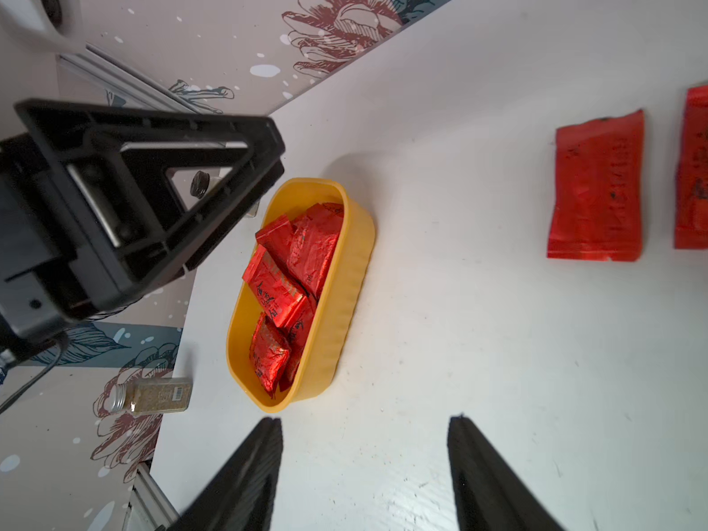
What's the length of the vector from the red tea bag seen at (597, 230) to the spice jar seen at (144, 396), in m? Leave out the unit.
0.665
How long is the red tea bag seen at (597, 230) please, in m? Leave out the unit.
0.104
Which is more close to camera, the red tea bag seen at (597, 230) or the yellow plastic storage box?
red tea bag
